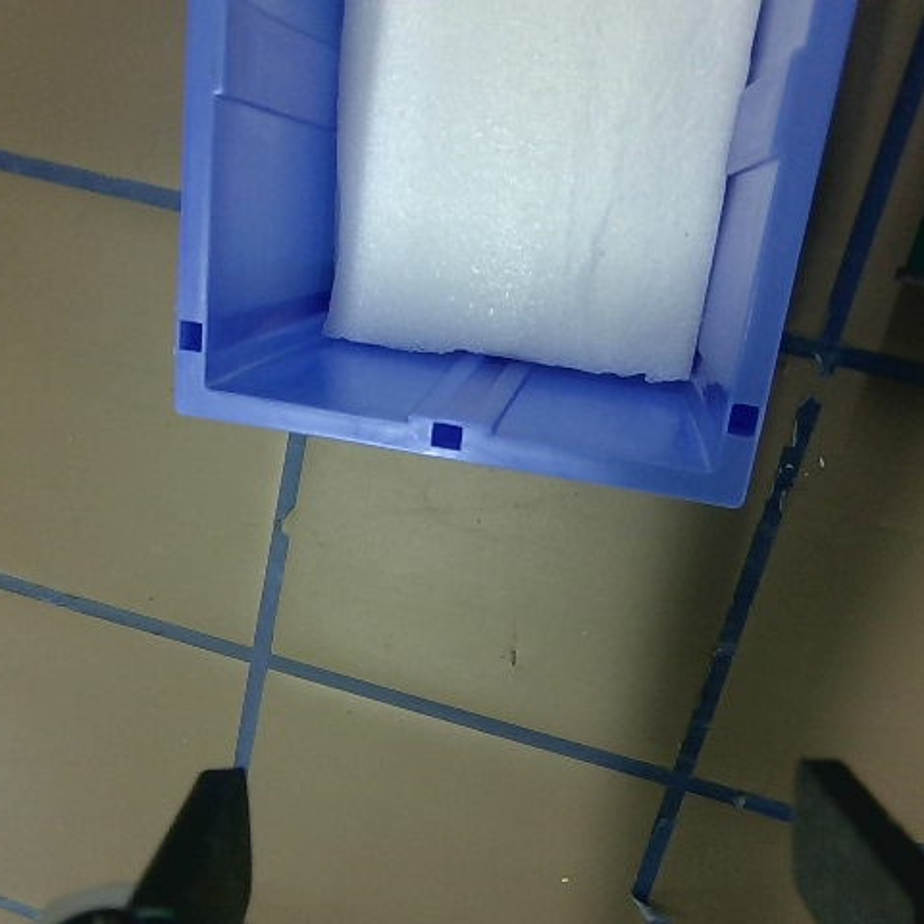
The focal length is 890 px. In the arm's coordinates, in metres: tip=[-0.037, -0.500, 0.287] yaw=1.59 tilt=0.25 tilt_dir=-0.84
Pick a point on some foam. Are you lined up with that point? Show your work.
Foam: at (536, 145)
Where the gripper would land: (580, 426)
Gap right in the image ≈ -0.021 m
Gap up in the image ≈ 0.128 m
Image right, in the arm's axes = (cos(yaw), sin(yaw)) = (cos(1.59), sin(1.59)) = (-0.019, 1.000)
Image up, in the arm's axes = (-sin(yaw), cos(yaw)) = (-1.000, -0.019)
Move = gap right × image right + gap up × image up = -0.021 × (-0.019, 1.000) + 0.128 × (-1.000, -0.019) = (-0.128, -0.023) m
Target = tip + move = (-0.037, -0.500) + (-0.128, -0.023) = (-0.165, -0.523) m
Distance to move = √((-0.128)² + (-0.023)²) = 0.130 m
Lined up (within 0.02 m)? 0.130 ≥ 0.02, so no
